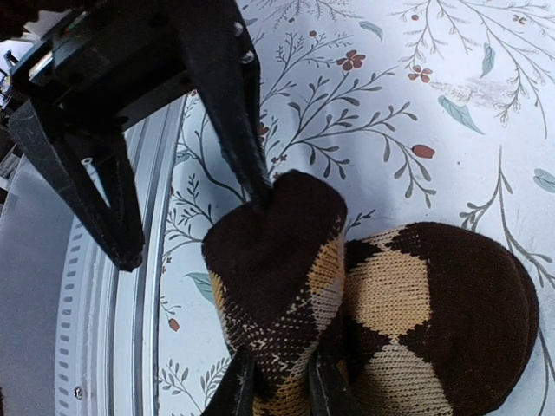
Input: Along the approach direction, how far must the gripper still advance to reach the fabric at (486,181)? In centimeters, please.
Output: 4 cm.
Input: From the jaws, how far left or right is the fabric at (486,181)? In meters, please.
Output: Right: 0.09 m.
